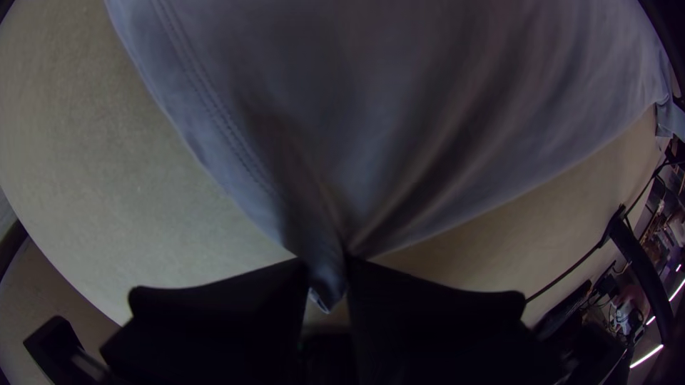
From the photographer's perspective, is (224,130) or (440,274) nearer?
(224,130)

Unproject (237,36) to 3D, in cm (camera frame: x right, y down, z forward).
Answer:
(-2.8, -5.0, 6.2)

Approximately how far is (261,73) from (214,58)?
1.7 centimetres

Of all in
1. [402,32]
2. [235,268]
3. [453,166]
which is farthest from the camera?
[235,268]

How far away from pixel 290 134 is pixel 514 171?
0.104m

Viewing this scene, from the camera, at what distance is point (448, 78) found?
73 millimetres

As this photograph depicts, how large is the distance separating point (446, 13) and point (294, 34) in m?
0.051

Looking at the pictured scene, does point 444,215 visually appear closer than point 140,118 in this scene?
No

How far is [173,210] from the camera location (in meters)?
0.097

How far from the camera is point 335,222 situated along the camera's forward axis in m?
0.103

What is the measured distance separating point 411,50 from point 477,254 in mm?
119

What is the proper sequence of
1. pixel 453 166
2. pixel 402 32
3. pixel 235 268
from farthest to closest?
pixel 235 268 → pixel 453 166 → pixel 402 32

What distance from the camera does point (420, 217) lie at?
0.341ft

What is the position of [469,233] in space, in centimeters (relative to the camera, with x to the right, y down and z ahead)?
(7.6, 2.0, 11.6)

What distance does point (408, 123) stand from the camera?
0.269 feet

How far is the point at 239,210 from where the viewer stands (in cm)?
9.8

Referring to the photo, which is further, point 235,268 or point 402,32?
point 235,268

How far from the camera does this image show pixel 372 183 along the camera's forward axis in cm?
9.5

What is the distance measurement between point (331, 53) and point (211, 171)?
0.060 meters

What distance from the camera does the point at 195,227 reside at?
10.3 centimetres

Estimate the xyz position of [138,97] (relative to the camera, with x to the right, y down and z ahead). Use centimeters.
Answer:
(-7.2, -3.8, 6.8)

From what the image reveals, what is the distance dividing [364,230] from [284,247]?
37 millimetres

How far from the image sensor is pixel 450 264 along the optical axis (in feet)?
0.421
